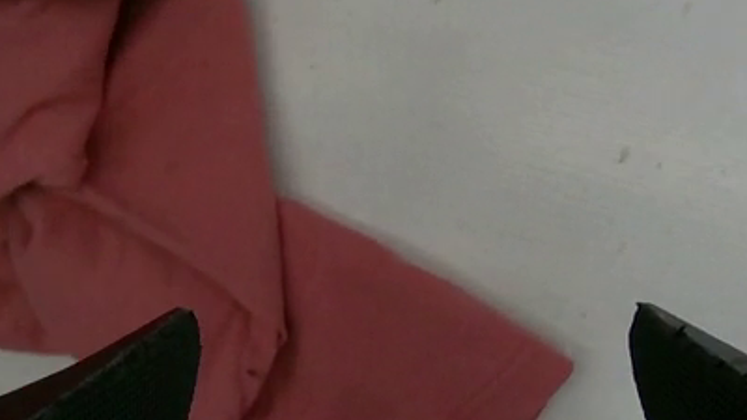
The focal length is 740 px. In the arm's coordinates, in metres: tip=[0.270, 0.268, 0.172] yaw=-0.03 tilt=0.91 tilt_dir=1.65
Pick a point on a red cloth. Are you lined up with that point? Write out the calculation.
Red cloth: pixel (36, 86)
Where the gripper would land if lowered straight down: (472, 270)
Error right in the image ≈ -0.177 m
Error up in the image ≈ 0.075 m
Image right, in the arm's axes = (cos(yaw), sin(yaw)) = (cos(-0.03), sin(-0.03)) = (1.000, -0.030)
Image up, in the arm's axes = (-sin(yaw), cos(yaw)) = (0.030, 1.000)
Move = error right · image right + error up · image up = -0.177 · (1.000, -0.030) + 0.075 · (0.030, 1.000) = (-0.175, 0.080) m
Goal = tip + move = (0.270, 0.268) + (-0.175, 0.080) = (0.095, 0.348) m
Distance to move = √((-0.175)² + 0.080²) = 0.192 m
Lined up (within 0.02 m)? 0.192 ≥ 0.02, so no
